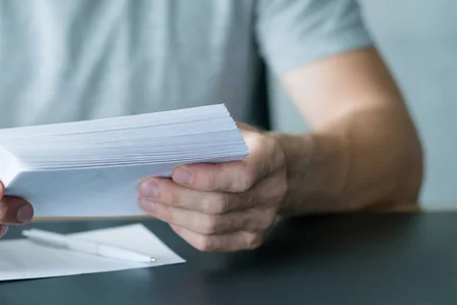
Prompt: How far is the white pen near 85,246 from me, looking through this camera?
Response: Roughly 1.157 m

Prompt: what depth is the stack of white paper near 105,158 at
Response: Roughly 1.000 m

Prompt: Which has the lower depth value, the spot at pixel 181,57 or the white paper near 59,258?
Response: The white paper near 59,258

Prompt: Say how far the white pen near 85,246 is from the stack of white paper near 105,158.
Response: Roughly 0.180 m

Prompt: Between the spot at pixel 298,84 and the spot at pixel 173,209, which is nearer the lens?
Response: The spot at pixel 173,209

